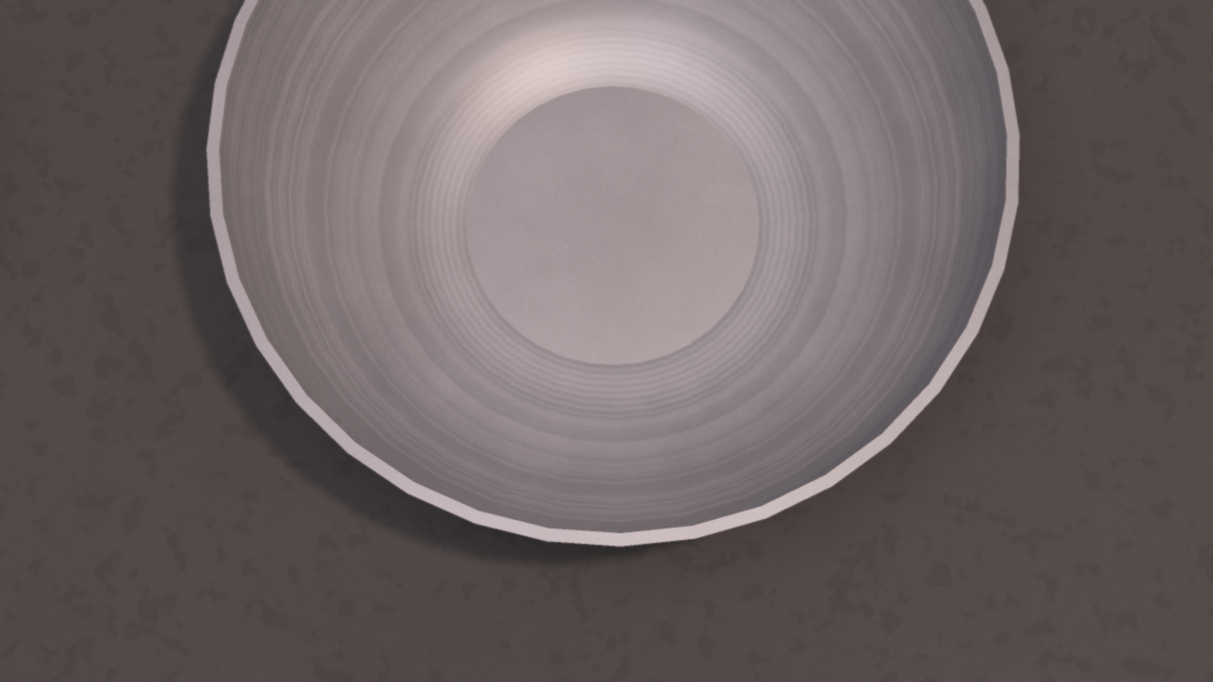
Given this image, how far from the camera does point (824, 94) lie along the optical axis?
551mm

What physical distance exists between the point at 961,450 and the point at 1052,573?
0.132ft

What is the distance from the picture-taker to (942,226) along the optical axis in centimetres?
51.9

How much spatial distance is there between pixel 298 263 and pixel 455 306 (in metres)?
0.048

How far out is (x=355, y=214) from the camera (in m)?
0.541

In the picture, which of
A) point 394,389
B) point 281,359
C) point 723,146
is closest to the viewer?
point 281,359

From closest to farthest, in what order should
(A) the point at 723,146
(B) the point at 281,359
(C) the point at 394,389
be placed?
(B) the point at 281,359, (C) the point at 394,389, (A) the point at 723,146

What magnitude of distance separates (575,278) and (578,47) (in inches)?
2.60

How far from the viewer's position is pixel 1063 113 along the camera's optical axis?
1.857 ft

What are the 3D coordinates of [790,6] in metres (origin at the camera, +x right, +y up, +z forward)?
(0.050, 0.091, 0.550)

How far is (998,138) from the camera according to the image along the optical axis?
49.8cm

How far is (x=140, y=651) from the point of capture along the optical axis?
52.9 cm

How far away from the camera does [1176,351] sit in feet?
1.801

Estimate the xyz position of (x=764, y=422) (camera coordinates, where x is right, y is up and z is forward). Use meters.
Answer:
(0.041, -0.021, 0.524)

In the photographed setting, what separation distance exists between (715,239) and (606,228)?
30 millimetres

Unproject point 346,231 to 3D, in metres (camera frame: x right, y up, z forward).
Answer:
(-0.069, 0.029, 0.537)

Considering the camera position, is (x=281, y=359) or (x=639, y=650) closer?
(x=281, y=359)

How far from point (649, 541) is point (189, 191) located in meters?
0.179

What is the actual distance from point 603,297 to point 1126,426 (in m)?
0.145

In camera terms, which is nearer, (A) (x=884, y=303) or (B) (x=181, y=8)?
(A) (x=884, y=303)

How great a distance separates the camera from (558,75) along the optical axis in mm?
563

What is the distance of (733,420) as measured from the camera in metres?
0.529
